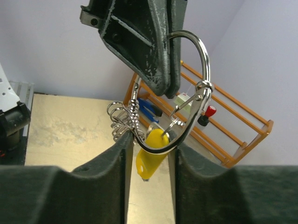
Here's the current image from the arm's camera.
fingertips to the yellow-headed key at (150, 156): 19 mm
